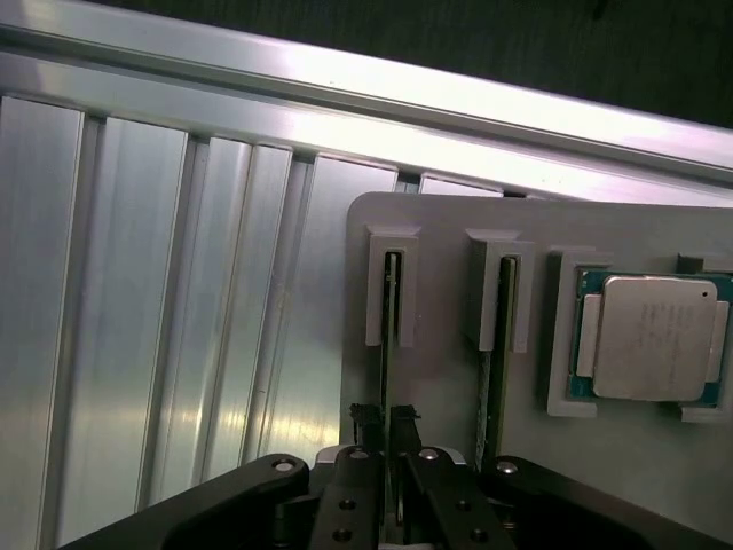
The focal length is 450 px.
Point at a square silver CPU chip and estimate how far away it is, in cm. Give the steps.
Pixel: (657, 320)
Edge pixels: (649, 401), (660, 276)
Size in the image = sqrt((660 - 649)**2 + (401 - 276)**2) = 125 px
True size ~ 4.3 cm
Depth = focal length * true size / size in the image = 450 * 4.3 / 125 = 15.5 cm
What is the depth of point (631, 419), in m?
0.17
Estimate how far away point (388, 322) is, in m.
0.14
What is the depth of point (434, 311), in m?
0.16
